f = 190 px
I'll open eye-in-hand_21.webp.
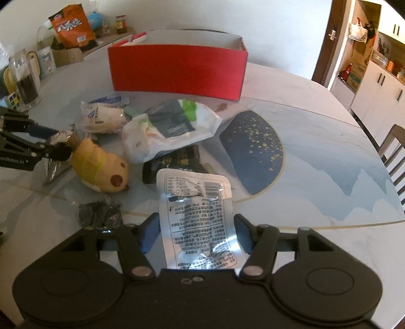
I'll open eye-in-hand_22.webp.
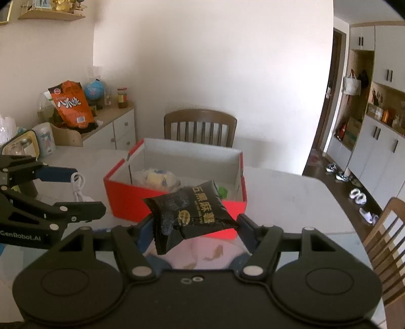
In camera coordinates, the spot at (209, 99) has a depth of 114.1 centimetres.
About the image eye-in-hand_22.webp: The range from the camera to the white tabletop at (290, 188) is 54.7 centimetres.
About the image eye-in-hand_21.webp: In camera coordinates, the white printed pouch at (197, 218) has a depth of 13.3 centimetres.
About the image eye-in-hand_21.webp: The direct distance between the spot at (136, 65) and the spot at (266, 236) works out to 37.6 centimetres.
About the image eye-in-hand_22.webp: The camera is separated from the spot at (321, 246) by 6.9 centimetres.
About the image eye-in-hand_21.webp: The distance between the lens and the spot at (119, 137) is 27.0 centimetres.
